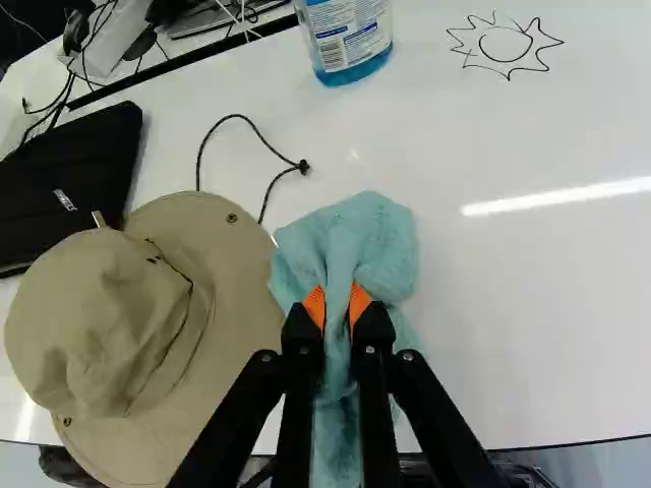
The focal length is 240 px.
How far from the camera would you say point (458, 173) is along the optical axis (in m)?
0.256

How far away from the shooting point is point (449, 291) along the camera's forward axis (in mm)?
221

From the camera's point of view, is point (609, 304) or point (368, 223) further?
point (609, 304)

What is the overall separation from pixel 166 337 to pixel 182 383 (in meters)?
0.043

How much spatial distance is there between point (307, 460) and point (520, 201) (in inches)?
10.59

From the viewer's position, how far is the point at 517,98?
0.886ft

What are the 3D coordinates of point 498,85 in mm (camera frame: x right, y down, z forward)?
(193, -197, 281)

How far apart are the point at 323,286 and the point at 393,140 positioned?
226 mm

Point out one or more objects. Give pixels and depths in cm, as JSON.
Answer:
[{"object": "flat black case", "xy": [72, 167], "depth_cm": 33.0}, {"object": "tan hat", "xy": [111, 314], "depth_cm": 18.0}, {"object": "green towel", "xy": [351, 245], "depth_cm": 14.9}]

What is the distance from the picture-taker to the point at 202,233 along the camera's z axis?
0.300 meters

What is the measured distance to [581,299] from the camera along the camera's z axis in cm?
19.5

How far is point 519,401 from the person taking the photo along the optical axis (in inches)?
7.25

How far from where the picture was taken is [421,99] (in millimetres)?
300

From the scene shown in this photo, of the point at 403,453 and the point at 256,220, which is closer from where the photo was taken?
the point at 403,453

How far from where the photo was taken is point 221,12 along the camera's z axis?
17.46 inches

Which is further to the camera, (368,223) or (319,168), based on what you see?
(319,168)

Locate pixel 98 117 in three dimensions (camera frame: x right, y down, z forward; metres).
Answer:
(-0.363, -0.209, 0.364)

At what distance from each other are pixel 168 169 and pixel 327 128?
24.9 cm
